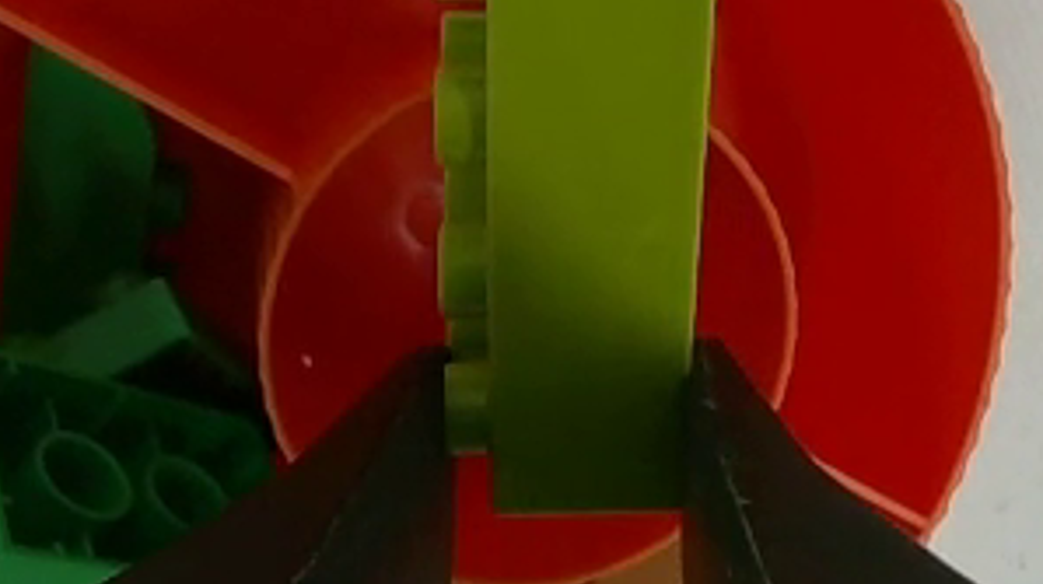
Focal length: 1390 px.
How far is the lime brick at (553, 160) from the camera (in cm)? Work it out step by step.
Real size ≈ 2.3 cm
Opposite edges: (446, 160), (705, 160)
Size in pixels = 705 − 446 = 259 px
Depth = focal length × real size ÷ size in pixels = 1390 × 2.3 ÷ 259 = 12.3 cm
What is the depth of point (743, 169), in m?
0.162
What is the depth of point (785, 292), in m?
0.165
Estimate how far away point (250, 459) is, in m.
0.188
